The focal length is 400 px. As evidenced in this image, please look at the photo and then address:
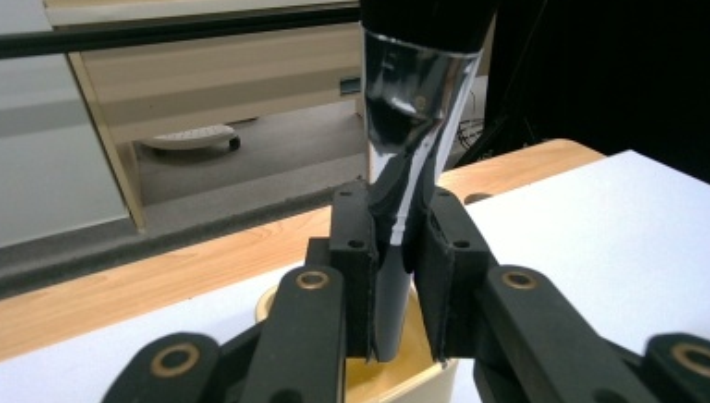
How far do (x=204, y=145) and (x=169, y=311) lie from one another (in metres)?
1.53

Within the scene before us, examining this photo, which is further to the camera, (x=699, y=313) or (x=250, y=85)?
(x=250, y=85)

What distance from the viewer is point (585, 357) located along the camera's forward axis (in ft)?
0.17

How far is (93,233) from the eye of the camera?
129.3 centimetres

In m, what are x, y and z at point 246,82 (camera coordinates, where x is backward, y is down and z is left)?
(-1.323, -0.398, 0.360)

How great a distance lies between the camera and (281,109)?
144.2 cm

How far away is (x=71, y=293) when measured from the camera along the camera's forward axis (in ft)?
1.22

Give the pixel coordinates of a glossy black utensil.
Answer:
[415,91]

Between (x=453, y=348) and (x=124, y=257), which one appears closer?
(x=453, y=348)

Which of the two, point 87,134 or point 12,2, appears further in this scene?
point 87,134

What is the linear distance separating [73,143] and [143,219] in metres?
0.35

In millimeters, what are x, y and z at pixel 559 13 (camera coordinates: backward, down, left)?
(-1267, -599, -651)

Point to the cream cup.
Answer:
(402, 392)

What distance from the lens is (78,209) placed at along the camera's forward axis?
1.24 metres

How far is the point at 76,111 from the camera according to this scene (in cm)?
109.6

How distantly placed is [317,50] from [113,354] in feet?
4.07

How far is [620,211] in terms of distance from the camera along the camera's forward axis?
44.8 cm

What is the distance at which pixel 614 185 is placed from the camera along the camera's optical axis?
0.49 metres

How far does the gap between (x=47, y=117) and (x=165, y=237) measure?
0.49 meters
